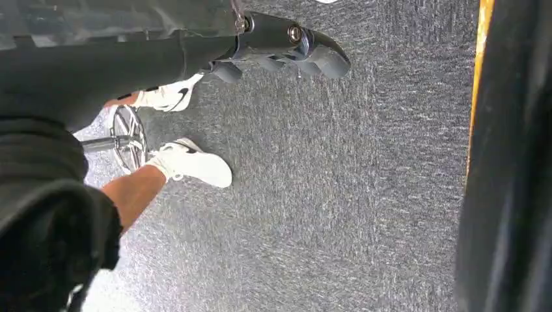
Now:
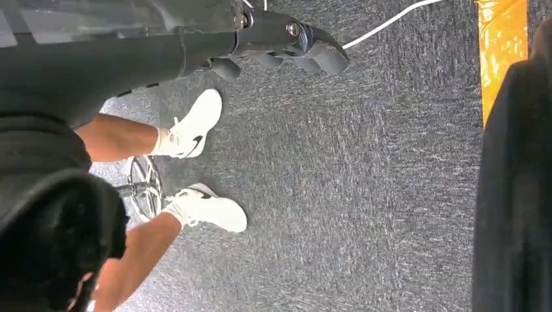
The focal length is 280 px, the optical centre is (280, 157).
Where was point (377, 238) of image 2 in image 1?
[359, 195]
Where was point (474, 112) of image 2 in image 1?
[466, 71]
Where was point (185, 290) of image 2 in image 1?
[169, 243]
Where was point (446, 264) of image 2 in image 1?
[422, 220]
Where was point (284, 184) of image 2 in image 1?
[271, 140]
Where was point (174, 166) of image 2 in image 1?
[158, 120]
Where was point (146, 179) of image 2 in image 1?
[129, 133]
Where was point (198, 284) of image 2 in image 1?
[183, 237]
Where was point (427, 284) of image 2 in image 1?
[402, 238]
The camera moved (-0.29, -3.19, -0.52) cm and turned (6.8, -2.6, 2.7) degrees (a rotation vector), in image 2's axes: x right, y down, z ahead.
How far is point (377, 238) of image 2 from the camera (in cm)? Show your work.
Match in image 1: (359, 195)
Lens distortion: small
Without the rotation = (359, 195) rotated by (-6.8, 2.6, -2.7) degrees = (377, 226)
Parallax in y = 226 - 238 = -12 px
Pixels from centre = 226 - 157 = 69 px
Depth = (focal length * move down - pixels from centre * move ahead) / parallax = (280 * (-3.19) - 69 * (-0.52)) / (-12) = (-893.2 - (-35.88)) / (-12) = -857.32 / (-12) = 71.4 cm
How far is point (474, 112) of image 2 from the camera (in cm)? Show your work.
Match in image 1: (466, 71)
Lens distortion: small
Without the rotation = (466, 71) rotated by (-6.8, 2.6, -2.7) degrees = (475, 95)
Parallax in y = 95 - 112 = -17 px
Pixels from centre = 95 - 157 = -62 px
Depth = (focal length * move down - pixels from centre * move ahead) / parallax = (280 * (-3.19) - (-62) * (-0.52)) / (-17) = (-893.2 - 32.24) / (-17) = -925.44 / (-17) = 54.4 cm
